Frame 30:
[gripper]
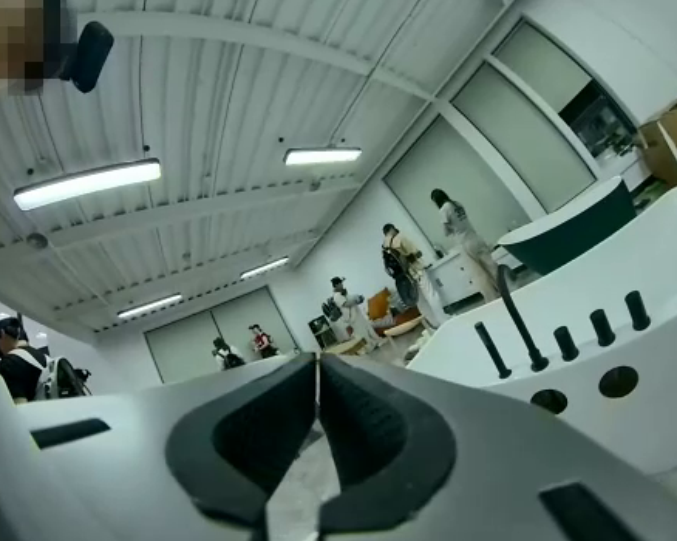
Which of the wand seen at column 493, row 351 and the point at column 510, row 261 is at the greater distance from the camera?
the point at column 510, row 261
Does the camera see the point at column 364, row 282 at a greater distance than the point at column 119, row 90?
yep
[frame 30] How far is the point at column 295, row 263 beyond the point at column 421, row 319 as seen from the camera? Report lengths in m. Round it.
4.1 m
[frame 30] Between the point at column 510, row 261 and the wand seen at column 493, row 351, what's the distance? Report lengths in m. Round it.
3.2 m
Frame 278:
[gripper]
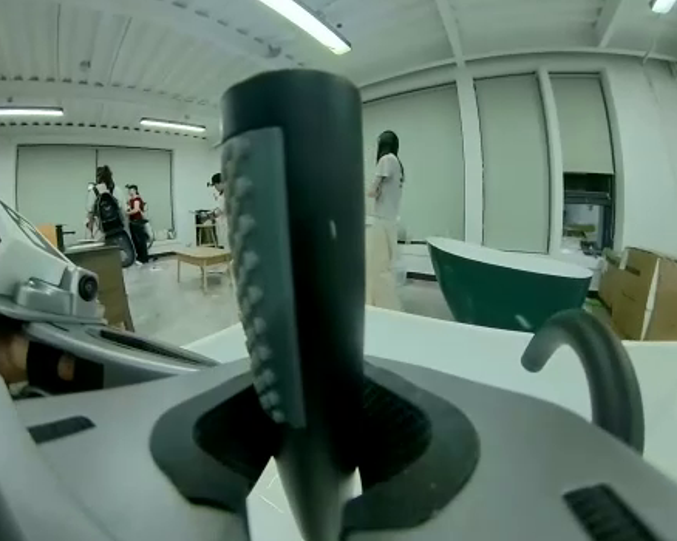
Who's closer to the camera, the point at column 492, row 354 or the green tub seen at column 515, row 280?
the point at column 492, row 354
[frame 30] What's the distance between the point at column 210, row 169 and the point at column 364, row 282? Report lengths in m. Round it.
3.9 m
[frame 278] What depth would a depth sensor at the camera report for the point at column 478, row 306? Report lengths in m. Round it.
1.5 m
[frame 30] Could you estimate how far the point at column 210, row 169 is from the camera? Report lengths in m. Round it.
2.1 m
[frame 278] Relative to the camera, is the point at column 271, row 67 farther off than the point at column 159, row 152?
nope
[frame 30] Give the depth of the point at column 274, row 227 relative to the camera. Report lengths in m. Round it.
4.4 m
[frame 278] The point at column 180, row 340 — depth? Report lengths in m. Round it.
1.7 m
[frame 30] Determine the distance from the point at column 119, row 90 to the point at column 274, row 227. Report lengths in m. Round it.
3.5 m
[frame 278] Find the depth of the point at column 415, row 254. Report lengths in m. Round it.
3.1 m
